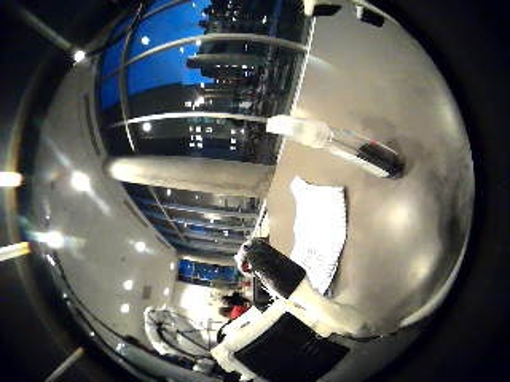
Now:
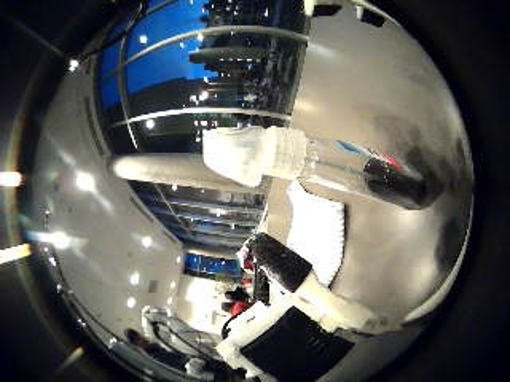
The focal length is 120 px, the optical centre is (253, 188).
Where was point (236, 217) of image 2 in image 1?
[231, 222]
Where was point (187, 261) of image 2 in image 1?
[180, 268]
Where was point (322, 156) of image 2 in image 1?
[335, 134]
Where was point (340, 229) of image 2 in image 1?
[342, 206]
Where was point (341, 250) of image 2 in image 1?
[345, 224]
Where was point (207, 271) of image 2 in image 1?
[201, 277]
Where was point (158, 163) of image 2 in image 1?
[154, 165]
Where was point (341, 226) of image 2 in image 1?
[343, 204]
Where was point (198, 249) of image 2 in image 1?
[192, 255]
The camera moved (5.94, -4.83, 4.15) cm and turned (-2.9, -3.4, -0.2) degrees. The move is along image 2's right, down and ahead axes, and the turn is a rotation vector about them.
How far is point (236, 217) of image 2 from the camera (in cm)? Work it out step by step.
Match in image 1: (231, 222)
Lens distortion: small
Corrected for the turn = (231, 222) rotated by (2.9, 3.4, 0.2) degrees = (238, 215)
Parallax in x = 238 − 236 = 2 px, too small to triangulate
Estimated depth ≈ 463.1 cm
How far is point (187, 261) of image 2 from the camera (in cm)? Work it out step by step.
Match in image 1: (180, 268)
Lens distortion: too large to triangulate
Estimated depth ≈ 594.5 cm
